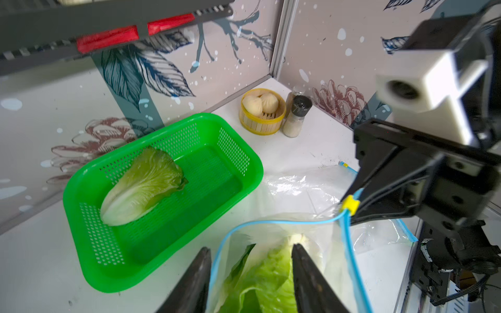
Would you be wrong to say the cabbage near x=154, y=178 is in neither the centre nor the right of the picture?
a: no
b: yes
a
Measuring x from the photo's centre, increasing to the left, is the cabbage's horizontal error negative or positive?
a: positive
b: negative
a
